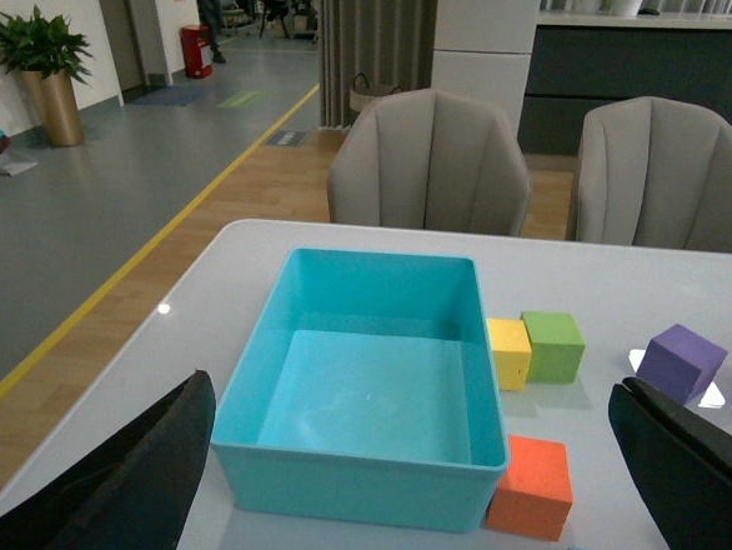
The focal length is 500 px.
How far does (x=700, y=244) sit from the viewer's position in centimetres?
101.7

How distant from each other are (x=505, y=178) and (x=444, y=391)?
0.54 meters

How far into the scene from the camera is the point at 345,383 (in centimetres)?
58.0

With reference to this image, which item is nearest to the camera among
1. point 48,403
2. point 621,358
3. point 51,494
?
point 51,494

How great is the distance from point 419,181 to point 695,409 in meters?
0.63

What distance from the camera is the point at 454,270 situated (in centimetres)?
63.9

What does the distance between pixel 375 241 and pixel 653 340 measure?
50.4cm

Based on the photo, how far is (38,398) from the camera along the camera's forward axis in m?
1.53

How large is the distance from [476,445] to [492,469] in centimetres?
10.7

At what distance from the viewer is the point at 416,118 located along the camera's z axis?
985 mm

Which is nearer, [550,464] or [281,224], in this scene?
[550,464]

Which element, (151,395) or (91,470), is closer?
(91,470)

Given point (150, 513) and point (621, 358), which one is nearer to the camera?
point (150, 513)

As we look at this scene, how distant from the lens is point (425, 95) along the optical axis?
3.220ft

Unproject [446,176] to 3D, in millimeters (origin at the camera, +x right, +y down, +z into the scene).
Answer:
(161, -196, 1003)

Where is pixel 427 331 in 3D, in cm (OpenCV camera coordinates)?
(8.2, 7.6, 66.4)

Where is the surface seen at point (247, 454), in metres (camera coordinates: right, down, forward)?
(-0.092, 0.140, 0.384)

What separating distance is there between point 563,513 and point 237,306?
49.3cm

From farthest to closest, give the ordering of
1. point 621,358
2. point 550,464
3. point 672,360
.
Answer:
1. point 621,358
2. point 672,360
3. point 550,464

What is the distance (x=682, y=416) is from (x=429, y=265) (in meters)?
0.56

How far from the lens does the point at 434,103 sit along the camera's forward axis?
98.2 centimetres

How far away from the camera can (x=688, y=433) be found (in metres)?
0.08

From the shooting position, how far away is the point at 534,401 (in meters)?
0.56
